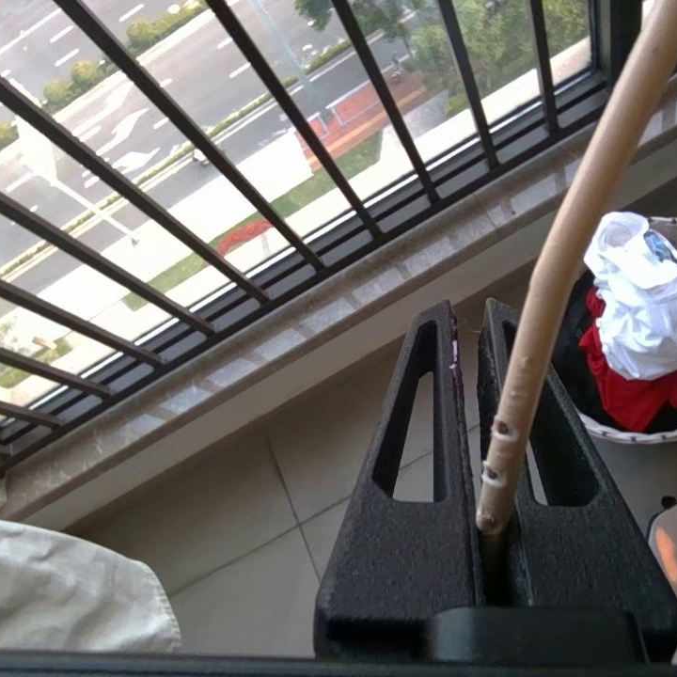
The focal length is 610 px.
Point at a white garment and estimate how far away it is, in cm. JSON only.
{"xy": [660, 335], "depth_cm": 84.7}
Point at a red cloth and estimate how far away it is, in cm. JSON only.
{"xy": [631, 398], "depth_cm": 97.5}
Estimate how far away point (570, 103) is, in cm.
114.8
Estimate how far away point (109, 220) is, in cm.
93.5
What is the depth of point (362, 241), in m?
1.187
